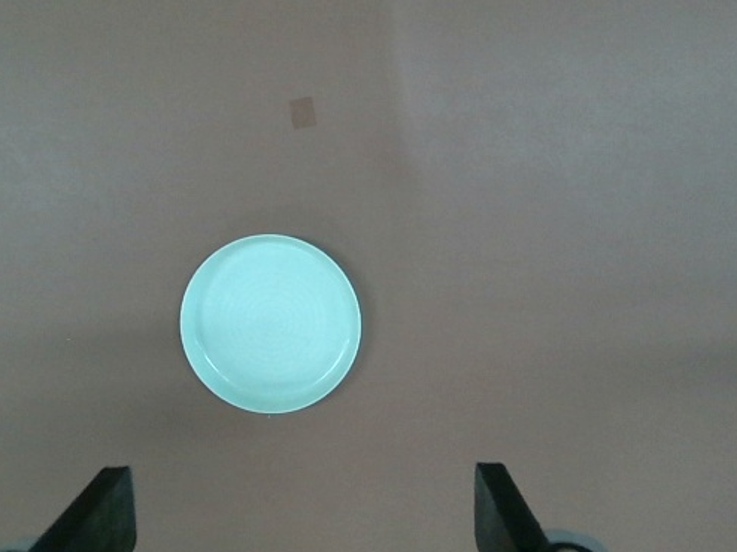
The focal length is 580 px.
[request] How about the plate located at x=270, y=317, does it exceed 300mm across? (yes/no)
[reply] no
